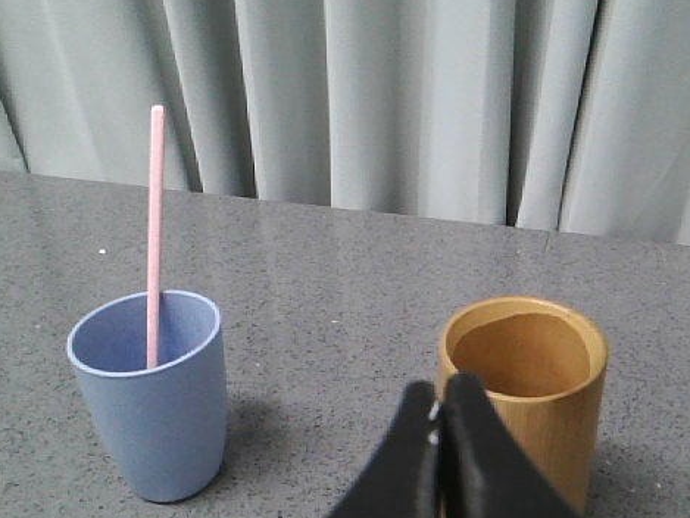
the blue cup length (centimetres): 12.0
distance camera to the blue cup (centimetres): 37.7
